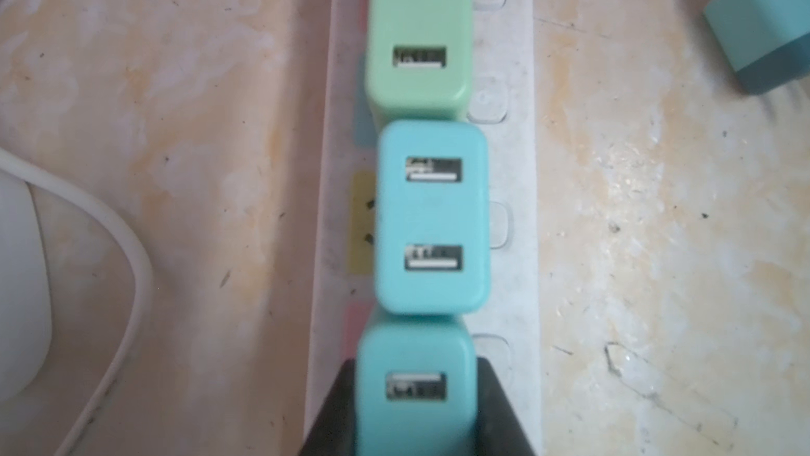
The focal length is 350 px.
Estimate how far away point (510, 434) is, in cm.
6.7
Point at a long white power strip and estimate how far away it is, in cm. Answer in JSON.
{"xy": [503, 326], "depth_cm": 11.6}
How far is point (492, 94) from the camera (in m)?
0.127
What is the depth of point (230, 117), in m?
0.160
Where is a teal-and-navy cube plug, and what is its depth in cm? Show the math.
Pixel: (433, 229)
Opposite edges: (375, 217), (488, 217)
Size in pixels = 488 - 375 = 113 px
Real size ~ 2.4 cm
Depth = focal length * real size / size in pixels = 350 * 2.4 / 113 = 7.4 cm
